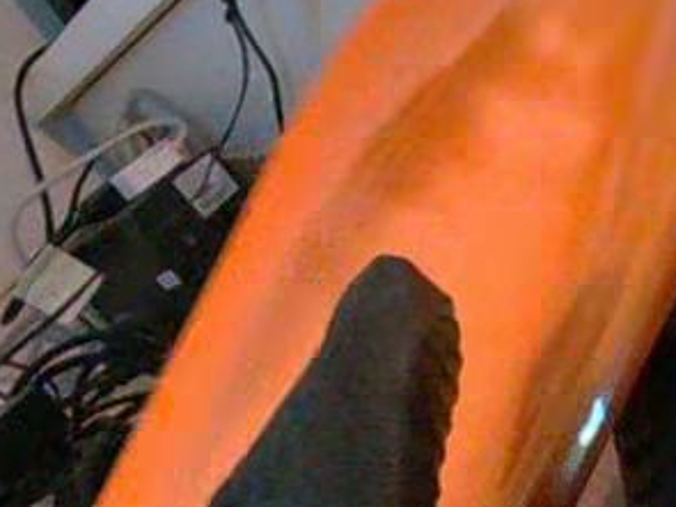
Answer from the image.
distance camera pixel <166, 108>
In meters, please. ~0.759 m.
Estimate depth: the plate at <514, 205>. In meters, please. ~0.181 m.
Depth of pixel <53, 113> minus depth of pixel <340, 489>? In meters, please. ~0.773 m.
How far away from the viewer does pixel <425, 164> sit? In meters, please. ~0.220 m.
What's the depth to pixel <594, 388>? In meters, please. ~0.077 m.
Tell me the distance from the viewpoint to pixel <415, 24>. In meters, please. ~0.232 m.
